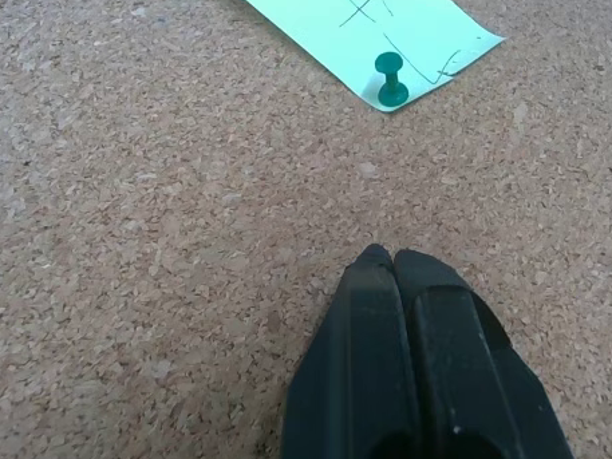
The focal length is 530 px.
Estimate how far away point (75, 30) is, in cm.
14.2
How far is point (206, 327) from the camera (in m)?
0.096
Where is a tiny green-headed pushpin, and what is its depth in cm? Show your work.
Pixel: (387, 63)
Endpoints: (389, 52), (394, 106)
Apparent span = √((394 - 389)² + (106 - 52)²) = 54 px
Real span ≈ 1.4 cm
Depth = focal length × real span / apparent span = 530 × 1.4 / 54 = 13.7 cm
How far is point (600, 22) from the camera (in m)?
0.166
